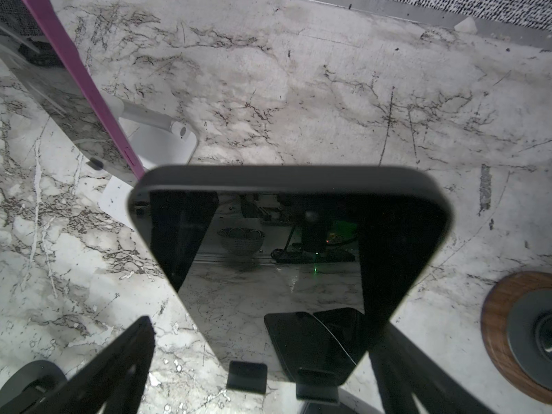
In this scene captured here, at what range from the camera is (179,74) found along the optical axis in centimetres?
25.2

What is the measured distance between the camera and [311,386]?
144mm

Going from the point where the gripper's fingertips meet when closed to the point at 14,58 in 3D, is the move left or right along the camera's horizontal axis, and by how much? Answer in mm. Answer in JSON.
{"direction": "left", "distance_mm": 130}

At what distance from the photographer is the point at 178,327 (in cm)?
21.7

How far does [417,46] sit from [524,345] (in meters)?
0.27

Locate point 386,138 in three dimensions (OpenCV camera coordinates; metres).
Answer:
(0.108, -0.064, 0.236)

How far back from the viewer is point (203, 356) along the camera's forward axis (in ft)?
0.70

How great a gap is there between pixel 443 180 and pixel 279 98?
6.92 inches

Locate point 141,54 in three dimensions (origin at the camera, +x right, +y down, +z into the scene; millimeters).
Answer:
(-159, -169, 256)

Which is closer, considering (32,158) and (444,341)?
(444,341)

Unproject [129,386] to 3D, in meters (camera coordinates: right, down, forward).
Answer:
(-0.051, 0.058, 0.078)

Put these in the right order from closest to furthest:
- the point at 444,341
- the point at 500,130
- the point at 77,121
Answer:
the point at 77,121, the point at 444,341, the point at 500,130

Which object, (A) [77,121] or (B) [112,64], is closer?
(A) [77,121]

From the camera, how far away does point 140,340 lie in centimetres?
8.2

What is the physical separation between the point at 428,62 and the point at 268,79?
16.6 centimetres

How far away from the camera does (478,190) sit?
22.8 cm

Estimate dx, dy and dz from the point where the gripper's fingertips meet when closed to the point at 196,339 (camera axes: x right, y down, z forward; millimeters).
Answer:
(-67, 69, 119)

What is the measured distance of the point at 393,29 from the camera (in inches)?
9.89

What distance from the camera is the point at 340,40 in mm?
251

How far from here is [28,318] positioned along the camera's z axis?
0.722ft

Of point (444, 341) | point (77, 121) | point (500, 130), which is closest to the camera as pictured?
point (77, 121)

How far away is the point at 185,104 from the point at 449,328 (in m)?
0.32

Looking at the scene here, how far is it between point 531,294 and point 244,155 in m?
0.27

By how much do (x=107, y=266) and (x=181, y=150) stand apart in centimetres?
13.4

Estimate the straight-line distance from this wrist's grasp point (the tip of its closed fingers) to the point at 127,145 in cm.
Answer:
13.2

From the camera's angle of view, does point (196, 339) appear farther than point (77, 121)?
Yes

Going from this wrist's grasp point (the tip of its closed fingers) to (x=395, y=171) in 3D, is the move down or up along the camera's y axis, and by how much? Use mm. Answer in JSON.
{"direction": "up", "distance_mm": 54}
